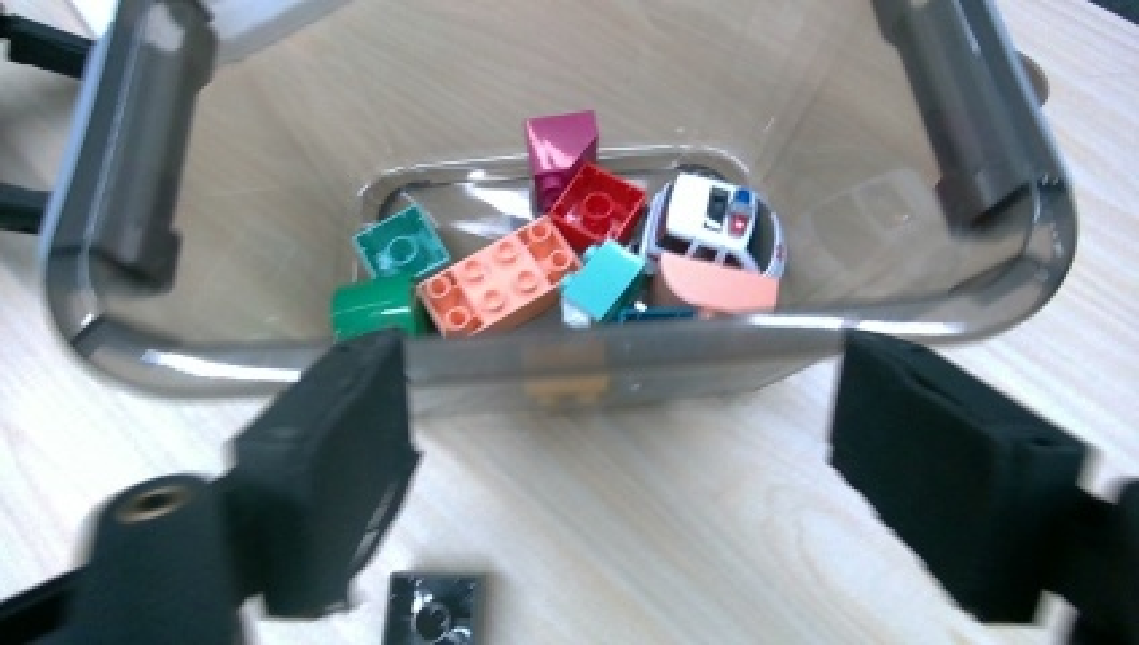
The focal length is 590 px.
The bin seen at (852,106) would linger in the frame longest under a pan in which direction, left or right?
right
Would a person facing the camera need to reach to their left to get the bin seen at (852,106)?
yes
